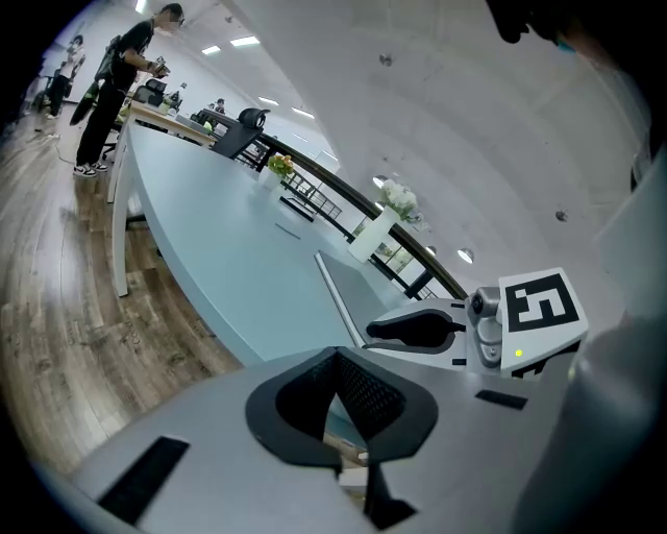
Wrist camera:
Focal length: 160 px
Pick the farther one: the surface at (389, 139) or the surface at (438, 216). the surface at (438, 216)
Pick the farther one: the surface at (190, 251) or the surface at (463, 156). the surface at (463, 156)
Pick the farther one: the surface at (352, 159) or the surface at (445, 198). the surface at (352, 159)
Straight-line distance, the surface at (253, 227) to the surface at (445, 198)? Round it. 15 feet
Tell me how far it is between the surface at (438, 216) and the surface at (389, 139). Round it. 8 feet
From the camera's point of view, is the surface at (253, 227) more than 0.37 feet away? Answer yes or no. yes
